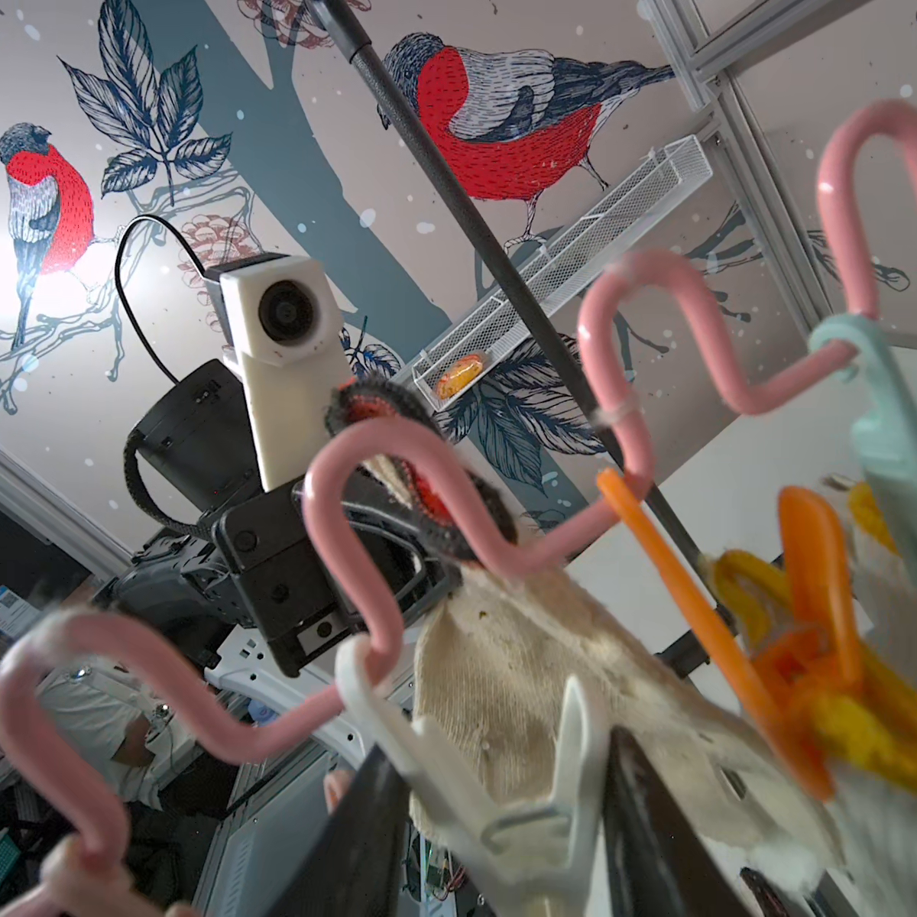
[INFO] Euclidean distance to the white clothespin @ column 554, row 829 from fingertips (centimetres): 1.5
